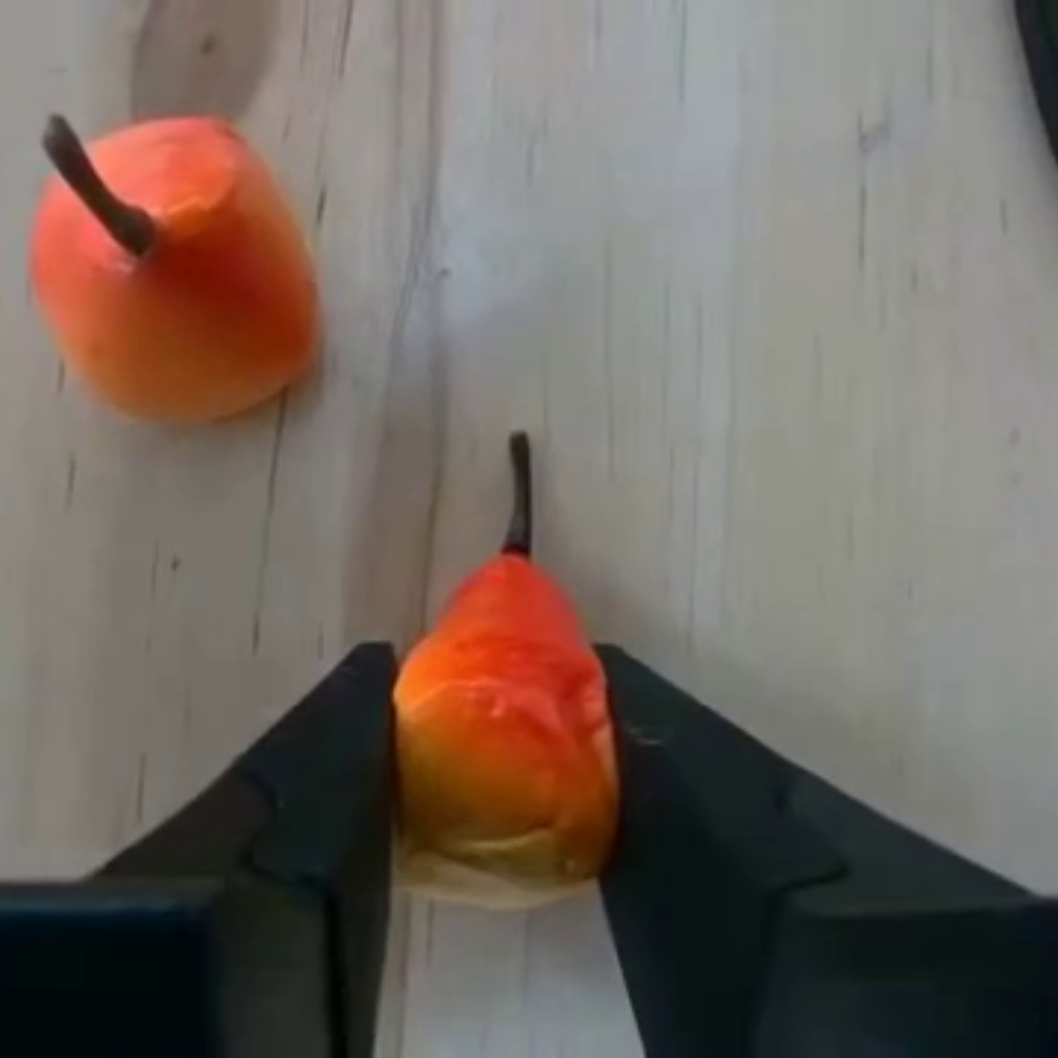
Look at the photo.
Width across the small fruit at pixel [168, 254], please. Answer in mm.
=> Approximately 28 mm.
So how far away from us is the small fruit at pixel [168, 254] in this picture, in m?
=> Approximately 0.085 m.
